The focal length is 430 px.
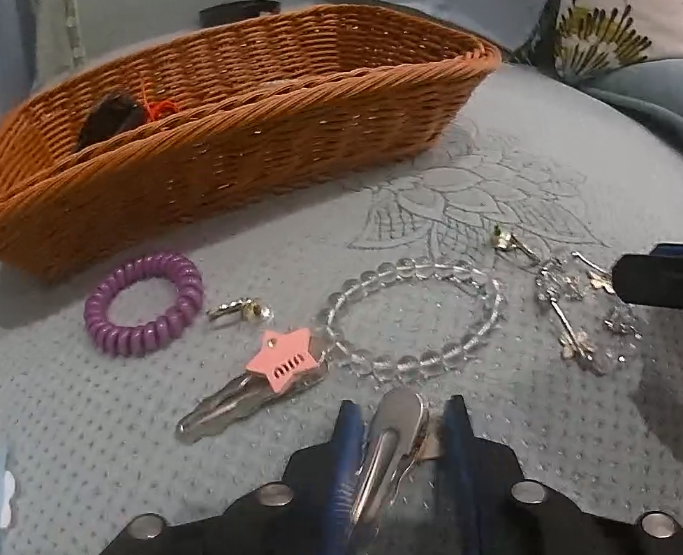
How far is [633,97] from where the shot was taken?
1.097ft

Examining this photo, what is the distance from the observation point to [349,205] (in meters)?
0.204

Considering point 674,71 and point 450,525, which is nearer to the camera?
point 450,525

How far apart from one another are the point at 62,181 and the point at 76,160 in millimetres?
10

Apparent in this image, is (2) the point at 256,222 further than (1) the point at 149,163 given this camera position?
Yes

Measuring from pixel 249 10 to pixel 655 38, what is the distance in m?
0.812

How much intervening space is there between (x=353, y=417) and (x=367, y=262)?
0.254 ft

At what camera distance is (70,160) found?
136 mm

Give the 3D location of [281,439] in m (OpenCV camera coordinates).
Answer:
(-0.019, 0.049, 0.123)

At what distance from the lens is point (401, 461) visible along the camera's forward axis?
0.359ft

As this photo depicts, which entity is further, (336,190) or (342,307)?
(336,190)

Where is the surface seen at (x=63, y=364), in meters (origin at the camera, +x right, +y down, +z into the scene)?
(-0.118, 0.033, 0.150)

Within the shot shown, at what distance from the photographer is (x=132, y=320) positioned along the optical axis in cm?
16.3

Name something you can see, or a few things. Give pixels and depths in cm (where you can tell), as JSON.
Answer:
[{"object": "clear bead bracelet", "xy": [412, 320]}, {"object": "small earring", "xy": [237, 309], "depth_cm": 16.1}, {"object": "pink star clip", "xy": [278, 362], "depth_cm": 13.2}, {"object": "wicker basket", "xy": [237, 153], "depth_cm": 17.5}, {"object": "silver hair clip", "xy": [387, 453], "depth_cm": 10.9}, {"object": "purple coil hair tie", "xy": [143, 303]}]

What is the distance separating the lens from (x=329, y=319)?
0.154m

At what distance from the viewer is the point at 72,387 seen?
141 millimetres

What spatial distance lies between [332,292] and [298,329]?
2.9 centimetres

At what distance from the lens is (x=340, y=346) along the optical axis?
14.6 cm
